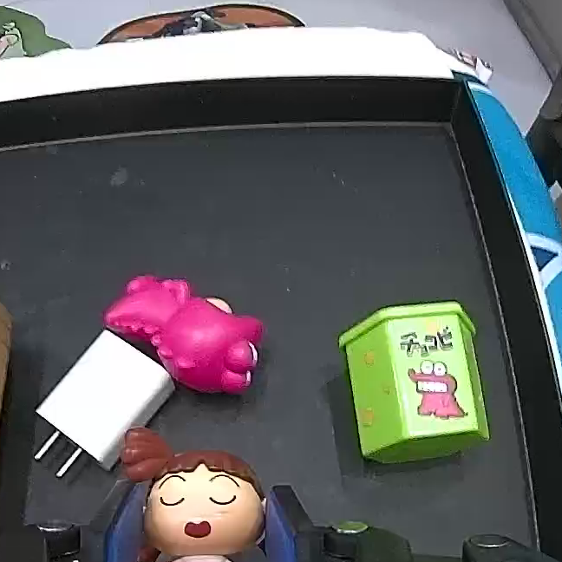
Input: Distance between the white plug-in charger @ (105, 413) and the pink dress @ (198, 517) please
Use centimetres.
Output: 14.0cm.
Input: Check whether the width of the magenta plastic toy is under 1.6cm.
Output: No.
Input: quick check: the green printed container or the white plug-in charger closer to cam?
Output: The green printed container.
Input: In three-dimensional space, how far apart are the magenta plastic toy @ (187, 335) and the black tray @ (187, 187)? Use centimetres.
Output: 11.0cm.
Input: What is the depth value of the magenta plastic toy? Use centimetres.
Output: 25.7cm.
Input: What is the true length of the magenta plastic toy, not its size in pixels? Use centimetres.
Output: 6.6cm.
